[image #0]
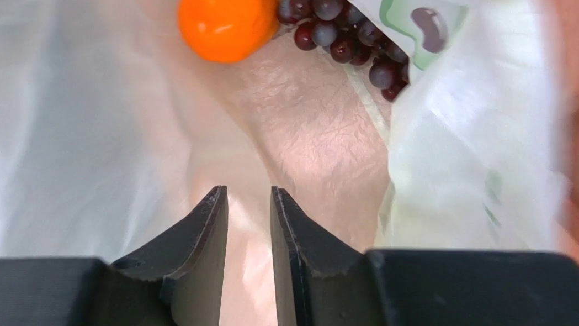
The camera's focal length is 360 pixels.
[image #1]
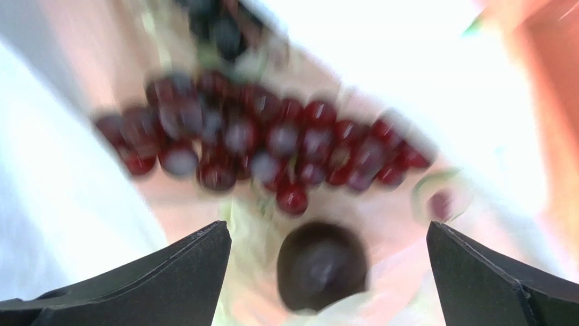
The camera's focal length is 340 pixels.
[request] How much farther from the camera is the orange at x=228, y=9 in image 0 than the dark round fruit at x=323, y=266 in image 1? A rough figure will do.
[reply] 5 cm
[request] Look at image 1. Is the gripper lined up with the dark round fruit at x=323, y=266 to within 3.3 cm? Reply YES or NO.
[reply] NO
